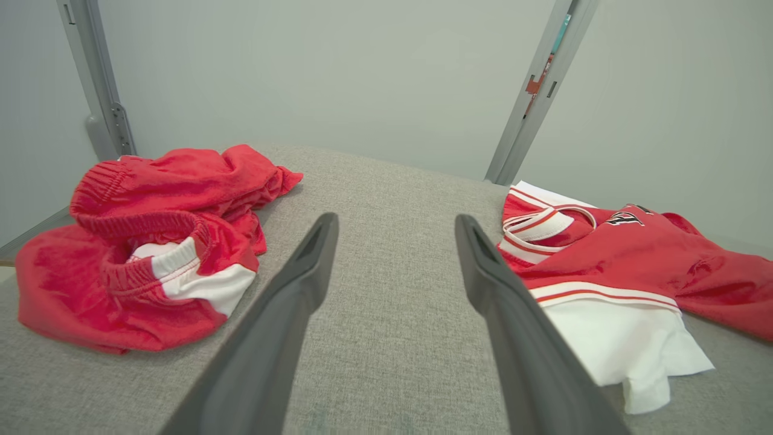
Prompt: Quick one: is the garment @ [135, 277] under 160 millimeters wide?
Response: yes

